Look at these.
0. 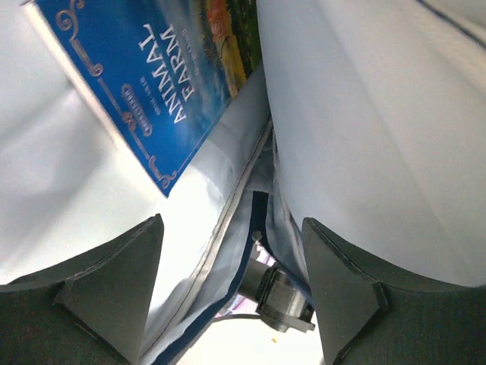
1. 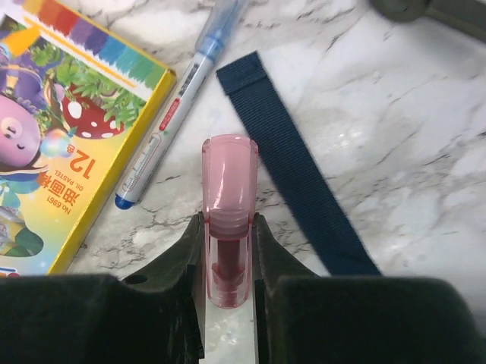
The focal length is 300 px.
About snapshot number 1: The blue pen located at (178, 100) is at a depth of 156 mm.
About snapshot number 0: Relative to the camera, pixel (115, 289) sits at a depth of 94 mm.
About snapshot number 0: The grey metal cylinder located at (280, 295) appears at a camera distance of 427 mm.
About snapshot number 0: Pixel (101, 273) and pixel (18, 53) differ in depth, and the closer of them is pixel (101, 273).
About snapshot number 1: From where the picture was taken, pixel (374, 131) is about 159 mm away.
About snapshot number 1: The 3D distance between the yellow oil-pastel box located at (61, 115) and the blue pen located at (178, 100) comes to 60 mm.
